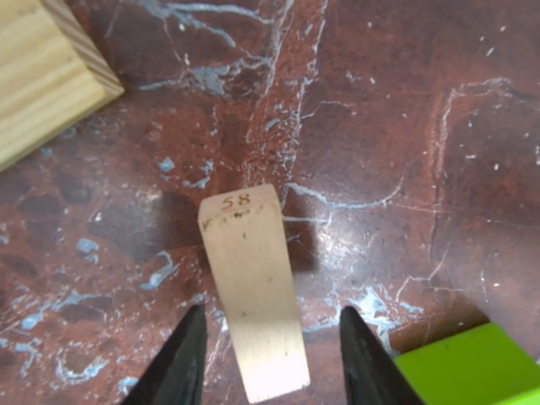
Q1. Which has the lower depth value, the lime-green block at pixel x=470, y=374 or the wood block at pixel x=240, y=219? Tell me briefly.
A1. The wood block is closest.

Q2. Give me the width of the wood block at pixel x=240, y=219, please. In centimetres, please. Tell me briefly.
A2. It measures about 2.4 cm.

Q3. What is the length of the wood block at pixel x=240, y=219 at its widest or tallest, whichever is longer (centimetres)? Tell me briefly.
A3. About 7.7 cm, I think.

